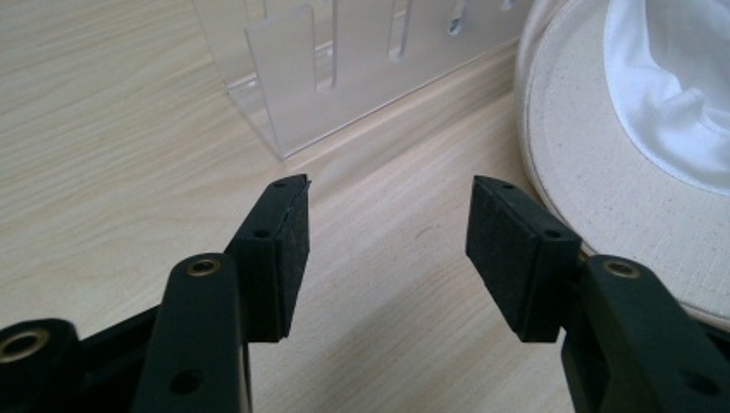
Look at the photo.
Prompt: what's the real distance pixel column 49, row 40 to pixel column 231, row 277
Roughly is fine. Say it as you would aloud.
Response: twenty-six centimetres

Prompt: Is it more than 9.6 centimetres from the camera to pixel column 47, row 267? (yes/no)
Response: yes

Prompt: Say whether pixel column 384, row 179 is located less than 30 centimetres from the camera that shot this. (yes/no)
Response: yes

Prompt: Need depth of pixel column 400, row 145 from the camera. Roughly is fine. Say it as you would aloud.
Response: eighteen centimetres

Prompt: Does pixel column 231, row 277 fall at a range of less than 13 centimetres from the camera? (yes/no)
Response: yes

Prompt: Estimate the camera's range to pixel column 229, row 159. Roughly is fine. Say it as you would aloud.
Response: eighteen centimetres

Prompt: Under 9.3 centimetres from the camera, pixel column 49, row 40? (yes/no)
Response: no

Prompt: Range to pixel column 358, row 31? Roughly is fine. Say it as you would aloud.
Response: fifteen centimetres

